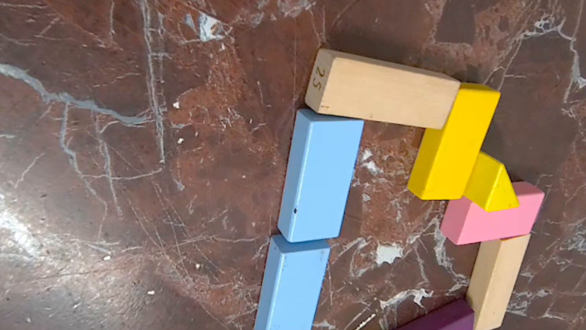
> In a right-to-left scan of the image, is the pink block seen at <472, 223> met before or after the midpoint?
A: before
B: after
A: before
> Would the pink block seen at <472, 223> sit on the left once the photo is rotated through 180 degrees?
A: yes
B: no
A: yes
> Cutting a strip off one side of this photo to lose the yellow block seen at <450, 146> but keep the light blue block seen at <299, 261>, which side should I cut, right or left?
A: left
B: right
B: right
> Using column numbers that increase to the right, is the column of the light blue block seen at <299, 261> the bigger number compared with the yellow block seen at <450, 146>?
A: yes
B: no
B: no
